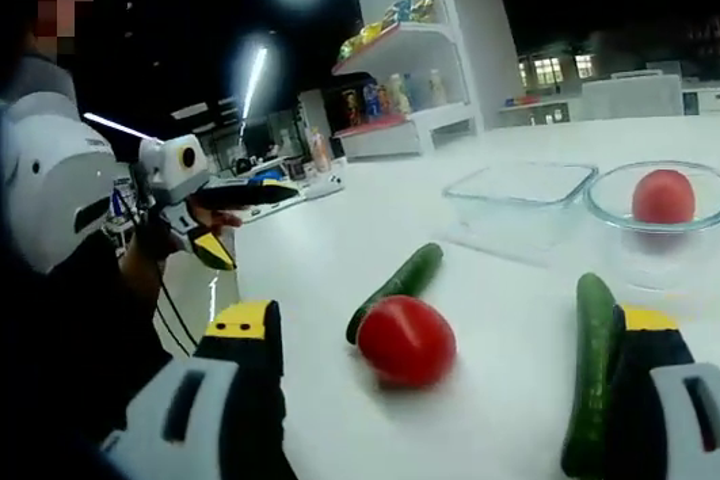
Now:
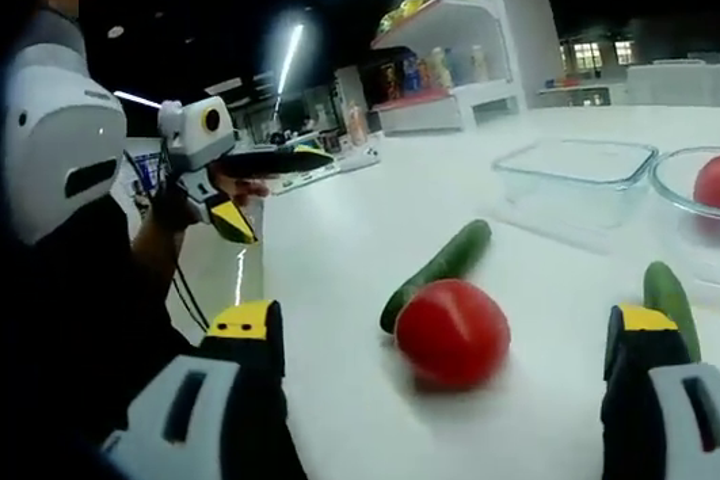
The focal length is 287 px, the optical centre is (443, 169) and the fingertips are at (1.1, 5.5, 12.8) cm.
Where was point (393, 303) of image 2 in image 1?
[356, 318]
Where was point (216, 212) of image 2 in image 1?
[198, 242]
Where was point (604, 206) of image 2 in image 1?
[545, 225]
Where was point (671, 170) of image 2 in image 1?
[607, 188]
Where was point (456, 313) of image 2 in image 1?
[406, 324]
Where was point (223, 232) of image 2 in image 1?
[204, 260]
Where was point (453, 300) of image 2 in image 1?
[403, 313]
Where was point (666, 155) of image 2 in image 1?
[603, 174]
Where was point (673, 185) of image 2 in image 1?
[606, 203]
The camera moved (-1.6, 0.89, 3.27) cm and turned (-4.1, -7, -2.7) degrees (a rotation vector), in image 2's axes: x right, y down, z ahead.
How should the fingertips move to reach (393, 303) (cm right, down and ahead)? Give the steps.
Match in image 1: (356, 318)
Lens distortion: too large to triangulate
Estimated depth: about 19.2 cm
Right of the camera: about -3.7 cm
Down from the camera: about 9.8 cm
From the fingertips = (right, down, depth) - fingertips = (-3.7, 9.8, 19.2) - (1.1, 5.5, 12.8) = (-4.8, 4.3, 6.4) cm
Between the fingers? no
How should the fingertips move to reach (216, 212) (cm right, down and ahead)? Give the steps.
Match in image 1: (198, 242)
Lens distortion: too large to triangulate
Estimated depth: about 18.1 cm
Right of the camera: about -19.0 cm
Down from the camera: about 3.6 cm
From the fingertips = (right, down, depth) - fingertips = (-19.0, 3.6, 18.1) - (1.1, 5.5, 12.8) = (-20.1, -1.9, 5.3) cm
Between the fingers? no
